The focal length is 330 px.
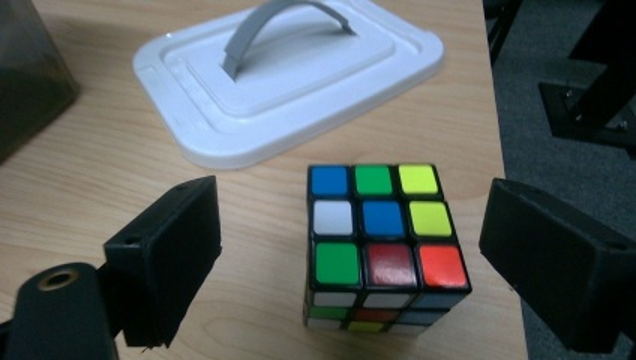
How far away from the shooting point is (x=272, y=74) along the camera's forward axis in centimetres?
26.0

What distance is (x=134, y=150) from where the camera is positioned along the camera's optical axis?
0.220 meters

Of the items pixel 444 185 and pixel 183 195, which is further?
pixel 444 185

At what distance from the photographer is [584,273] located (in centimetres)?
6.5

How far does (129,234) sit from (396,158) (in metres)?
0.181

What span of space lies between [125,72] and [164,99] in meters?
0.068

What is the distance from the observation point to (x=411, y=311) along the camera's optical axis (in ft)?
0.399

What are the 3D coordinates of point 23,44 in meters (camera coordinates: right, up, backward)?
(-0.187, 0.087, -0.206)

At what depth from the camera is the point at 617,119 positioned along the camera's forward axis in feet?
3.742

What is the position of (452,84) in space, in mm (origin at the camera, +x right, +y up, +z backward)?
(113, 80, -270)

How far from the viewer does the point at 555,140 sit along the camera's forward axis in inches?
43.07

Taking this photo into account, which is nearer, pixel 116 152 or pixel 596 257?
pixel 596 257

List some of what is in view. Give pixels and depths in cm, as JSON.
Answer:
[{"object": "white lid", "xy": [290, 74], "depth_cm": 26.1}, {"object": "bench", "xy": [96, 164], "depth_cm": 21.2}]

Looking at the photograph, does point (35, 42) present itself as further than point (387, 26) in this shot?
No

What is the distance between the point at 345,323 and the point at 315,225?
0.051 m

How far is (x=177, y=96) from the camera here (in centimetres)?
24.0

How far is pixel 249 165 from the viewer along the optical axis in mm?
214

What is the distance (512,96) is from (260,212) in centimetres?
134.2
